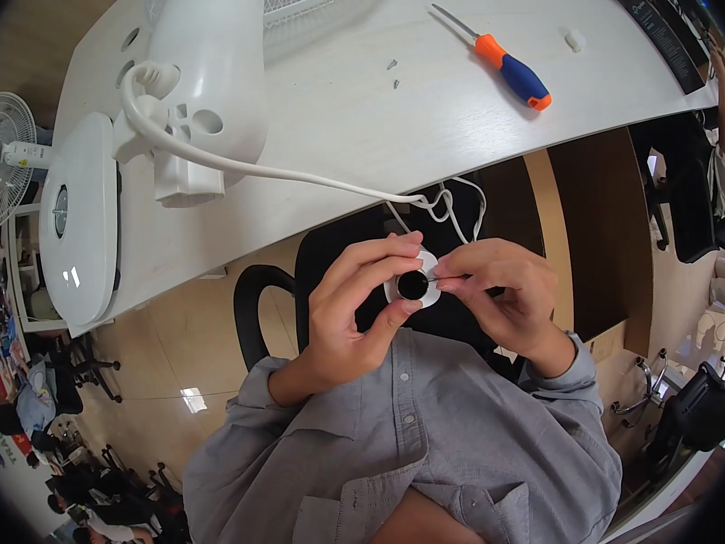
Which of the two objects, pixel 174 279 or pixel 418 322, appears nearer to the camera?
pixel 174 279

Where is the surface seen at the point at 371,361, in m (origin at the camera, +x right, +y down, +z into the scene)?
(0.007, 0.072, 0.214)

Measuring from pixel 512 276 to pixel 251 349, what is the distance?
0.48 m

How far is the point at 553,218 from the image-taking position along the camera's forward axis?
452 millimetres

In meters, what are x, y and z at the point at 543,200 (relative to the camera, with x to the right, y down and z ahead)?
(0.349, -0.130, 0.442)

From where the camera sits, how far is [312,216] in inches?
10.76

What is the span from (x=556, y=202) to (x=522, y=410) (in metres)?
0.43

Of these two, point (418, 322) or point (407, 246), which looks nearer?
point (407, 246)

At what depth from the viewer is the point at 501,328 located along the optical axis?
20.1cm

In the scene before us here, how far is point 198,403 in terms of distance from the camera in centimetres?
122.4

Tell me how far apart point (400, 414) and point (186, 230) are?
0.34 m

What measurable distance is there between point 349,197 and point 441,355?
0.25 meters

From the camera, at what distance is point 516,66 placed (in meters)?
0.20

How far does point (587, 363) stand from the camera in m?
0.28

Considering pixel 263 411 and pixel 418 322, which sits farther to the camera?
pixel 418 322

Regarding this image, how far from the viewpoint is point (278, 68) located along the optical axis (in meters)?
0.25

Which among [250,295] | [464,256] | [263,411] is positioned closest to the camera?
[464,256]

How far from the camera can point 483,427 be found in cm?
25.2

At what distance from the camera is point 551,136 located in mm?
233

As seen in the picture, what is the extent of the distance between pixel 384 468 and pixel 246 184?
0.32 m

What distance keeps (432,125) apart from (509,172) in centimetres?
73.1

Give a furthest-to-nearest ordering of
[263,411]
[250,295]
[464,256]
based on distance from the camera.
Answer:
[250,295] > [263,411] > [464,256]

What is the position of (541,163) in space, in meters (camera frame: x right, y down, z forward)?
(0.360, -0.207, 0.441)
